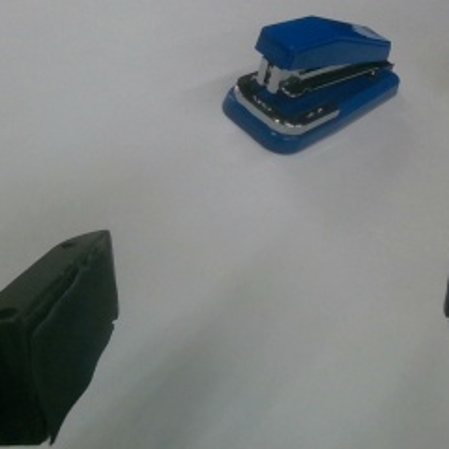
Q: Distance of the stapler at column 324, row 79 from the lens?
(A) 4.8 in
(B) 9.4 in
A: (B) 9.4 in
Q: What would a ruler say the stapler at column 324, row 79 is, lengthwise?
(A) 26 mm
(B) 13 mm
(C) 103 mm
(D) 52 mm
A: (C) 103 mm
